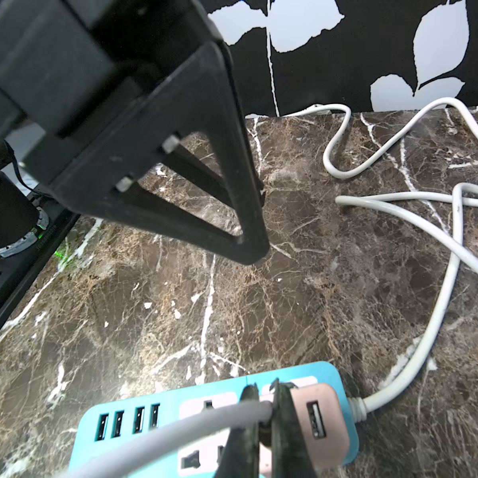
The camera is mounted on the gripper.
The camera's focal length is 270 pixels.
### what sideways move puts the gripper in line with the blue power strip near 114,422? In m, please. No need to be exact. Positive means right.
-0.09

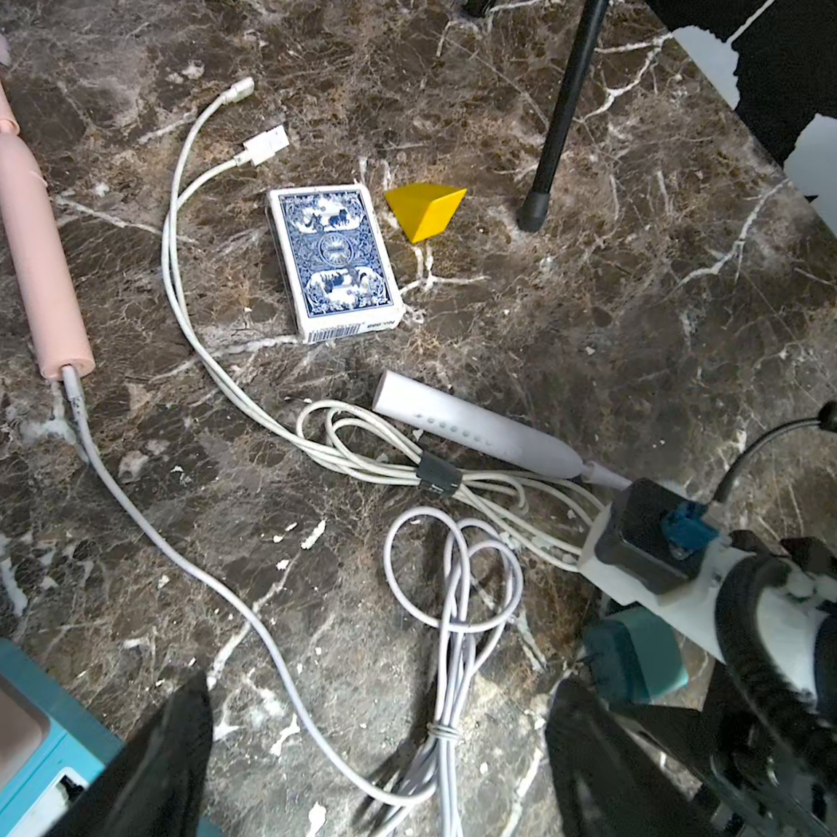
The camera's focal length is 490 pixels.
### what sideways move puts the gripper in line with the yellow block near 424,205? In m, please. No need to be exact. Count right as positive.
0.03

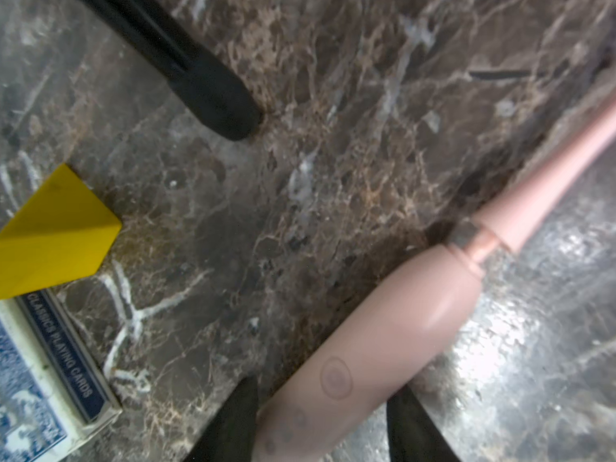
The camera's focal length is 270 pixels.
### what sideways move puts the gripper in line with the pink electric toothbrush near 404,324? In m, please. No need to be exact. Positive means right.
0.02

